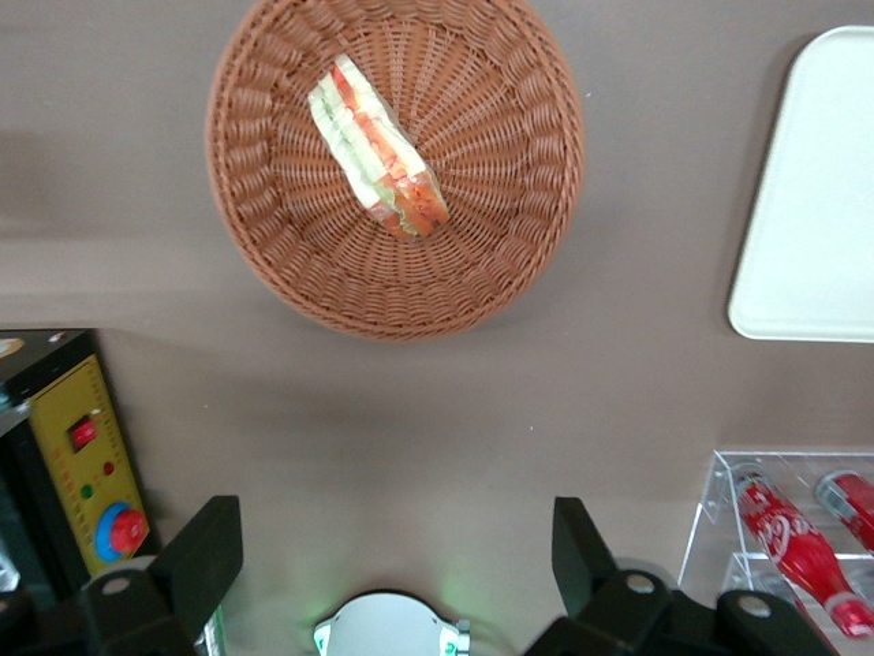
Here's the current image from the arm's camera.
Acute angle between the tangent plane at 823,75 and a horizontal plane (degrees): 1°
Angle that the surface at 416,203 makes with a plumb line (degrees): 36°
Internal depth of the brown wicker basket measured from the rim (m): 0.04 meters
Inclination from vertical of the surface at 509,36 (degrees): 30°
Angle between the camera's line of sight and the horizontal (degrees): 68°
